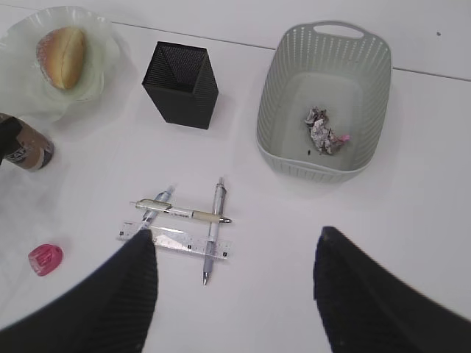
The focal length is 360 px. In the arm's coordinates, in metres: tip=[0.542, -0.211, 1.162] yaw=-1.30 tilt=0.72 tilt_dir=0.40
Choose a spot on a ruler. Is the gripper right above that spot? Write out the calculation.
Ruler: pixel (167, 238)
Spot straight below the gripper: (260, 262)
Gap right in the picture ≈ -0.130 m
Gap up in the picture ≈ 0.034 m
Picture right, in the arm's axes = (cos(yaw), sin(yaw)) = (cos(-1.30), sin(-1.30)) = (0.267, -0.964)
Picture up, in the arm's axes = (-sin(yaw), cos(yaw)) = (0.964, 0.267)
Move = gap right × picture right + gap up × picture up = -0.130 × (0.267, -0.964) + 0.034 × (0.964, 0.267) = (-0.002, 0.134) m
New position = tip + move = (0.542, -0.211) + (-0.002, 0.134) = (0.540, -0.077) m
Distance to move = √((-0.002)² + 0.134²) = 0.134 m
Lined up (within 0.02 m)? 0.134 ≥ 0.02, so no
